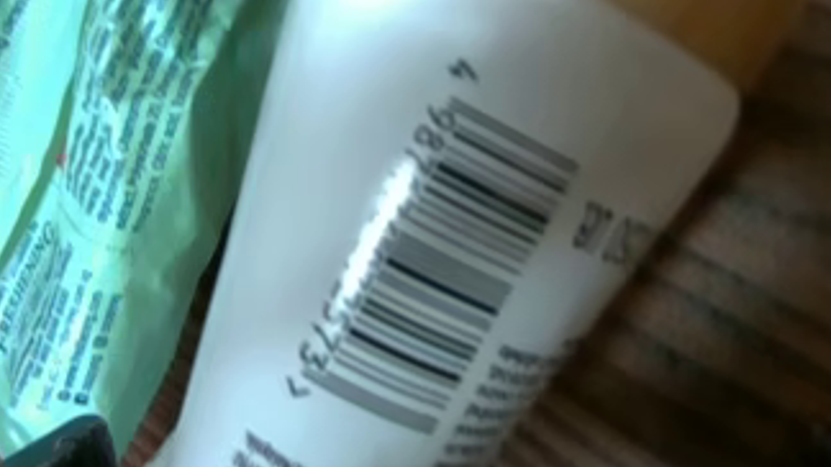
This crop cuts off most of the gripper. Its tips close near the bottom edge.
Operator: Is the teal packet at pixel x=14, y=214 right of the gripper or left of it?
Robot: Left, no doubt.
Operator: What is the depth gap between the gripper fingertips and the teal packet at pixel x=14, y=214, along the approach direction only? (Unit: inches)
Robot: 1.1 in or so.
